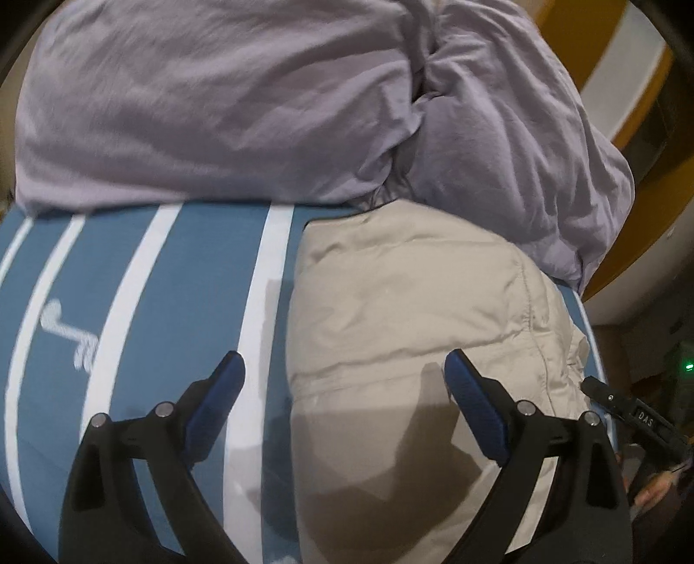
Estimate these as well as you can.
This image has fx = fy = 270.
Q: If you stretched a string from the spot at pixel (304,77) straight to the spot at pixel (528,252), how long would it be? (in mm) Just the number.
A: 400
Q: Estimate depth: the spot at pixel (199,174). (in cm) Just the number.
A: 23.2
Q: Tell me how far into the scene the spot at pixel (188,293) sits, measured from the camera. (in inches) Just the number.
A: 8.2
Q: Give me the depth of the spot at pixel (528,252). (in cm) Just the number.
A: 35.7
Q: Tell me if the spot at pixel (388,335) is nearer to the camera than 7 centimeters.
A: no
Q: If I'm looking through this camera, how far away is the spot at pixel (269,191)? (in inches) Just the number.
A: 10.9
